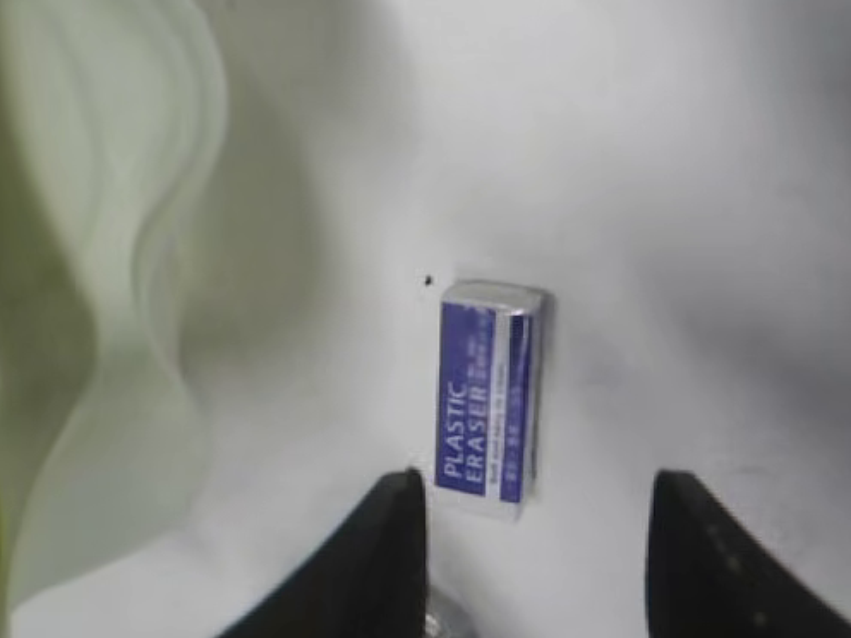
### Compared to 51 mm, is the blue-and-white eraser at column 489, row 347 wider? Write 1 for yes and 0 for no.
0

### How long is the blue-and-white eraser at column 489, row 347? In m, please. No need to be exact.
0.05 m

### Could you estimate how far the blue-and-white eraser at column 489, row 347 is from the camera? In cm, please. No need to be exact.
18 cm

